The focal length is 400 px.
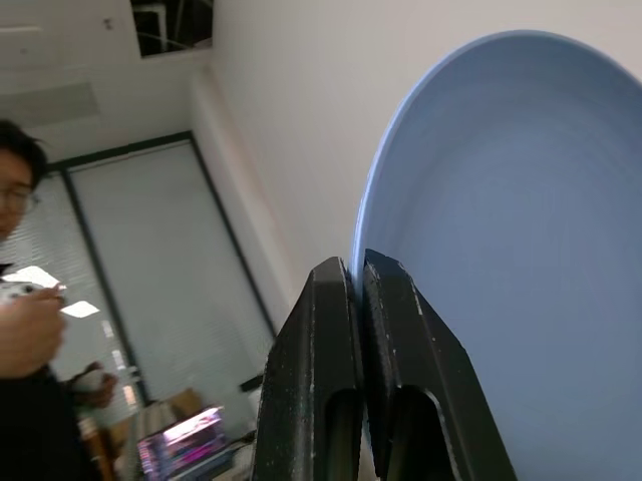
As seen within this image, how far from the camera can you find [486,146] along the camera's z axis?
138 millimetres

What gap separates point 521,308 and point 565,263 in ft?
0.097

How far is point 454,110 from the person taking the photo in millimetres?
127

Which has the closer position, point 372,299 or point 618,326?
point 372,299

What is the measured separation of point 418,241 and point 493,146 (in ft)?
0.157

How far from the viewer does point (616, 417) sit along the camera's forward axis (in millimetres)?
130

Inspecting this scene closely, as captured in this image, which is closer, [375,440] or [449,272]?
[375,440]

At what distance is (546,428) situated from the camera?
0.126 m

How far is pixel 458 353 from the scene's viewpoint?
6.7 centimetres

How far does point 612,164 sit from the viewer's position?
0.519 ft

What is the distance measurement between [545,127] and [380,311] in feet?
0.395

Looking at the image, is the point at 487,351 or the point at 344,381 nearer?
the point at 344,381

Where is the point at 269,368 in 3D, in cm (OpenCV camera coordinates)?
(-0.8, 2.1, 6.6)

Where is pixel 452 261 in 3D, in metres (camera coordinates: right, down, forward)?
(0.044, 0.006, 0.127)

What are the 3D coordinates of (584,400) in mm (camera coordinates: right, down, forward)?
(89, 53, 131)

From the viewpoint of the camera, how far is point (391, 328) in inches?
2.72

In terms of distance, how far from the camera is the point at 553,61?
137 millimetres

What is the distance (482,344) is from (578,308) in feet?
0.137

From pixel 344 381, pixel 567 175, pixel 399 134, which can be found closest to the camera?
pixel 344 381

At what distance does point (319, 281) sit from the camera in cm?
7.7

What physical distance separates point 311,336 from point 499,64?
0.113 metres

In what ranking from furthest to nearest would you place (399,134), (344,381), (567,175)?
1. (567,175)
2. (399,134)
3. (344,381)
